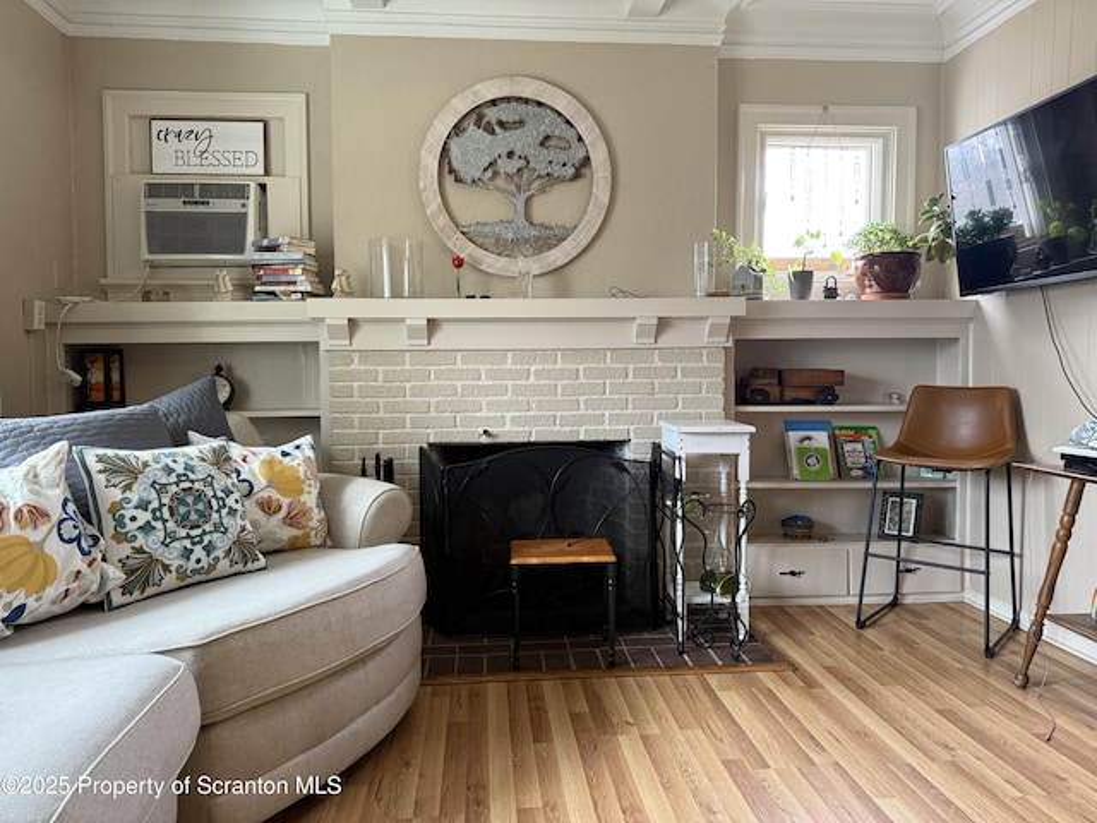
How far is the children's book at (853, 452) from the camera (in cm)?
338.5
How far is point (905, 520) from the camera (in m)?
3.22
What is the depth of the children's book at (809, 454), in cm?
335.5
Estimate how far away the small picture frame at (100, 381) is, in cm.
314.5
